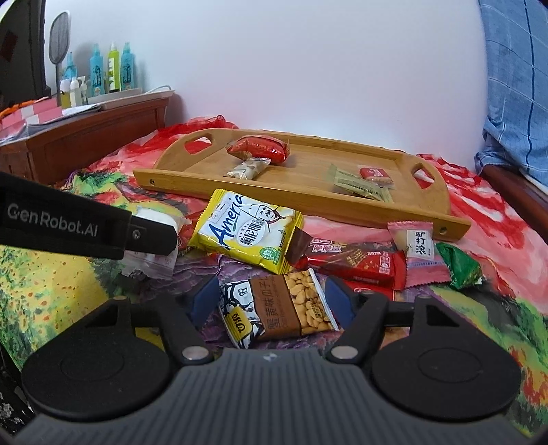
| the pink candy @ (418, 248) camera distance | 17.8 centimetres |
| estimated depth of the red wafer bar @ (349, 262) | 17.7 centimetres |
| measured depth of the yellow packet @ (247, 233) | 20.2 centimetres |
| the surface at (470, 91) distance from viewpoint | 47.6 centimetres |
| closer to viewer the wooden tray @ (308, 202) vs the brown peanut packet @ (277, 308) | The brown peanut packet |
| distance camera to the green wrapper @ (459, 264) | 16.5 centimetres |
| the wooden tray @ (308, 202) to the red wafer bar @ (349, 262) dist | 7.8 centimetres |
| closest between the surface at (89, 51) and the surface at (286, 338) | The surface at (286, 338) |
